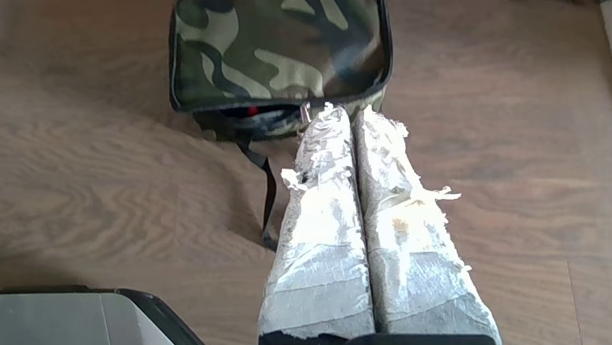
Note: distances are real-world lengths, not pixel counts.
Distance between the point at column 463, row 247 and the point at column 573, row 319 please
18.3 centimetres
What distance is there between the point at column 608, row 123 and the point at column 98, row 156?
87.8 centimetres
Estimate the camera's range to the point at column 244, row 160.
75.8 centimetres
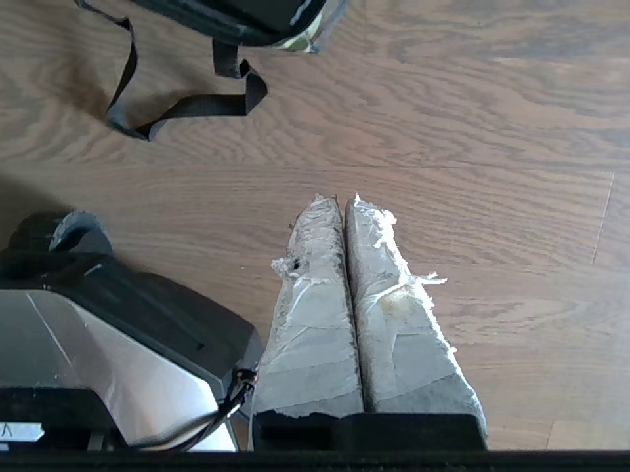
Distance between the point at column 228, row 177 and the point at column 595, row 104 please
45.4 centimetres
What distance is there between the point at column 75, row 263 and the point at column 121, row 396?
12.1 centimetres
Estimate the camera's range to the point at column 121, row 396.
35.5 centimetres
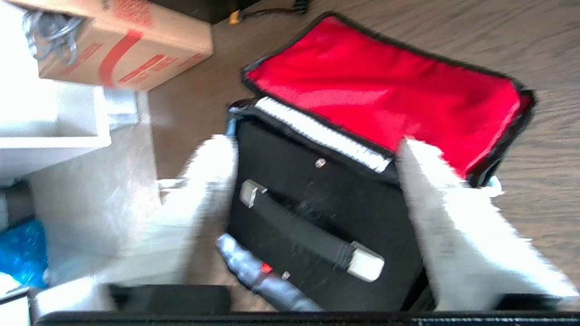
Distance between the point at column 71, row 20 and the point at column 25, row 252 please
145.9 centimetres
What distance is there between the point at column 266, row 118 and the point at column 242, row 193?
10.8 centimetres
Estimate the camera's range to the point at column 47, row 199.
142.2 centimetres
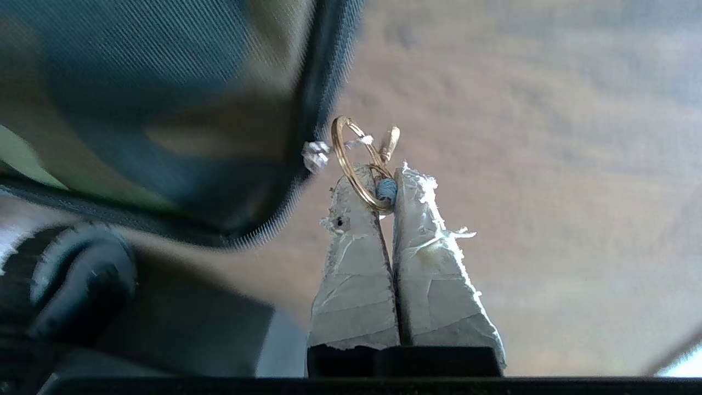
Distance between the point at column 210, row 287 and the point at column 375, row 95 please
36.1 centimetres
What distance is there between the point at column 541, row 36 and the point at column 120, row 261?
54.5 centimetres
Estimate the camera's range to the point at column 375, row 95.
29.8 centimetres
